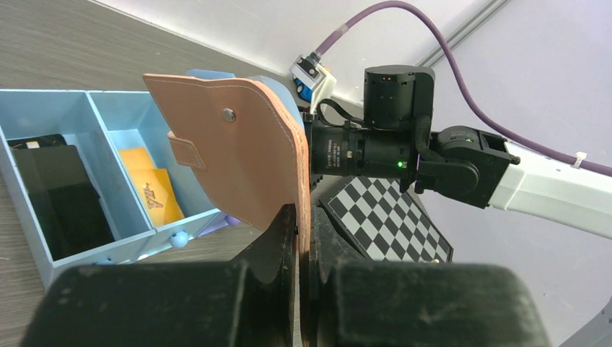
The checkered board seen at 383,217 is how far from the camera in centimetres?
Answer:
64.5 centimeters
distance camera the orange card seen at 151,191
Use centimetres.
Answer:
35.3 centimeters
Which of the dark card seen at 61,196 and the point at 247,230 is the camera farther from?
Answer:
the point at 247,230
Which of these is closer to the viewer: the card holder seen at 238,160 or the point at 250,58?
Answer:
the card holder seen at 238,160
